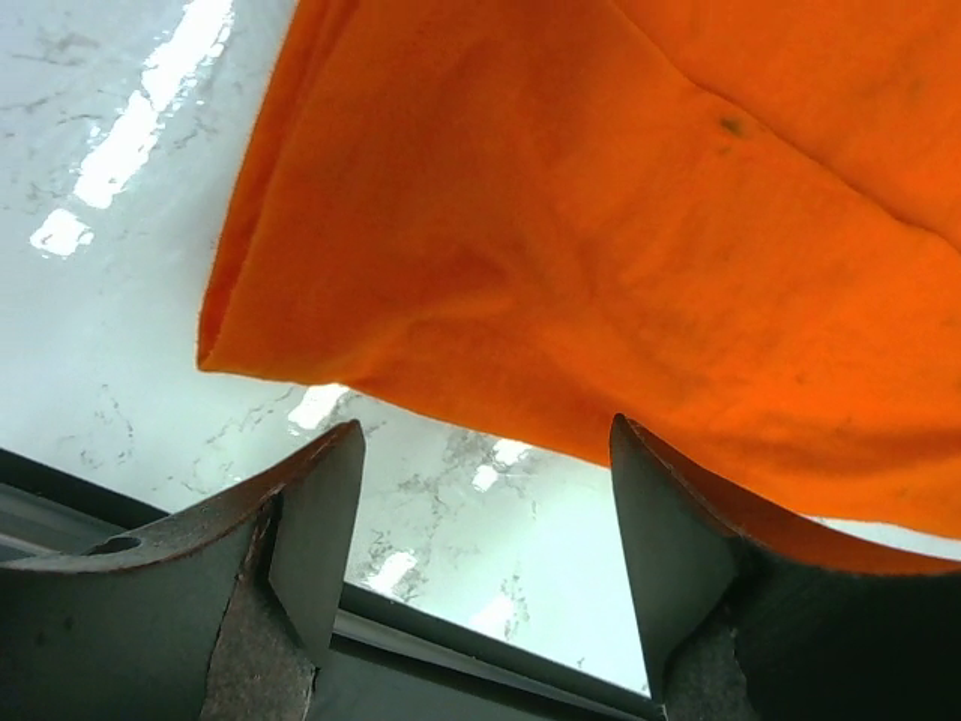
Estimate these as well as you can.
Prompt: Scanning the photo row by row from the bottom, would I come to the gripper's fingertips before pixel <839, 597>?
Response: no

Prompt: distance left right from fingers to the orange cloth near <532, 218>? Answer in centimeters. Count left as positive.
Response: -1.4

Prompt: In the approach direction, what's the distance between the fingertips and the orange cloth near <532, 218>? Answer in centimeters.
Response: 5.3

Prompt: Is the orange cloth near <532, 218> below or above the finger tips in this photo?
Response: above

